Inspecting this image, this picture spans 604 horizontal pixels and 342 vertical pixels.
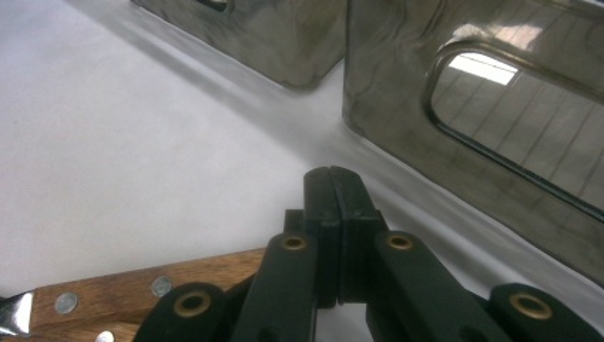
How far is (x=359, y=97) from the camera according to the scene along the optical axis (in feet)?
0.379

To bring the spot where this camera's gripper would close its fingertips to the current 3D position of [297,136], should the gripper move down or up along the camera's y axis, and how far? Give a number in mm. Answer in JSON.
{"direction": "up", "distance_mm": 22}

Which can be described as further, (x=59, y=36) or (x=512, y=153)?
(x=59, y=36)

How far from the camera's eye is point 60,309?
90mm

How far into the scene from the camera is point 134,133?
148 mm

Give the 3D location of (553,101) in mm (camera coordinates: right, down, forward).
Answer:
(108, -30, 132)

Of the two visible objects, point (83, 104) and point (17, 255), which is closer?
point (17, 255)

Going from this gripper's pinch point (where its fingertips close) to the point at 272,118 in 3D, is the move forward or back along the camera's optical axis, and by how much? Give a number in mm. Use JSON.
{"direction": "forward", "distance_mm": 32}

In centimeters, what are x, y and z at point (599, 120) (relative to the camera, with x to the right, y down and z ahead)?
(12.2, -2.1, 12.7)

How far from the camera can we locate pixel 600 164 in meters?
0.118

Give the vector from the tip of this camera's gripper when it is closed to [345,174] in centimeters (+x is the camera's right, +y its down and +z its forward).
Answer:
(0.5, -0.5, -1.6)

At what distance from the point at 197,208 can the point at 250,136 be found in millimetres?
40

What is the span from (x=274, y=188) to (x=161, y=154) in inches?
2.20

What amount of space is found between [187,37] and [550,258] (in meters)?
0.198

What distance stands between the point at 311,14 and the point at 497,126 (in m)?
0.089

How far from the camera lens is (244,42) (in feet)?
0.469

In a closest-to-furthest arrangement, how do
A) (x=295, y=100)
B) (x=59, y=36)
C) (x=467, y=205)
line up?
1. (x=467, y=205)
2. (x=295, y=100)
3. (x=59, y=36)

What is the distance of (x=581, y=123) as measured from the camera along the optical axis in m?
0.127

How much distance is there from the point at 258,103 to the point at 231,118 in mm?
15

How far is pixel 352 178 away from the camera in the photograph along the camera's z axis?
0.093 m

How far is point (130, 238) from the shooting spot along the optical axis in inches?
4.81

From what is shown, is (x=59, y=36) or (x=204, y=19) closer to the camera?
(x=204, y=19)

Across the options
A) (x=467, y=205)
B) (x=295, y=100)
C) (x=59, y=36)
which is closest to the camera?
(x=467, y=205)

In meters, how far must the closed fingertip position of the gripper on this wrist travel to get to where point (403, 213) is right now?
0.032

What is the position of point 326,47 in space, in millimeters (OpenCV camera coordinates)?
(11, -55, 137)

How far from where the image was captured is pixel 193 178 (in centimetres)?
13.3

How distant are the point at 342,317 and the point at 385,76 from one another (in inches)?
3.12
